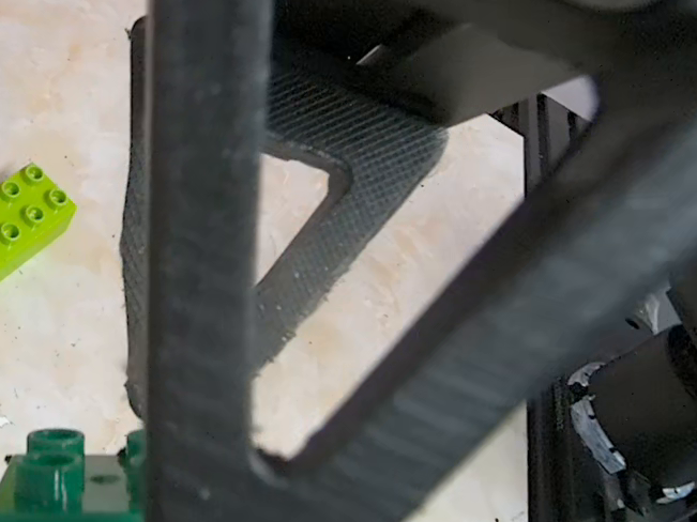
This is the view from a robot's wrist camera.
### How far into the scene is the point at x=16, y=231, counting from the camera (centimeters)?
Approx. 29.2 cm

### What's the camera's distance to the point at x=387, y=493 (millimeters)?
Approx. 74 mm

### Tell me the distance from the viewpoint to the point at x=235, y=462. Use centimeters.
Approx. 6.9 cm

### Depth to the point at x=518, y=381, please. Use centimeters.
Approx. 7.4 cm

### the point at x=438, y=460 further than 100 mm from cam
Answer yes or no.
No

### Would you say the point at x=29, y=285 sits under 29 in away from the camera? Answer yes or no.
Yes

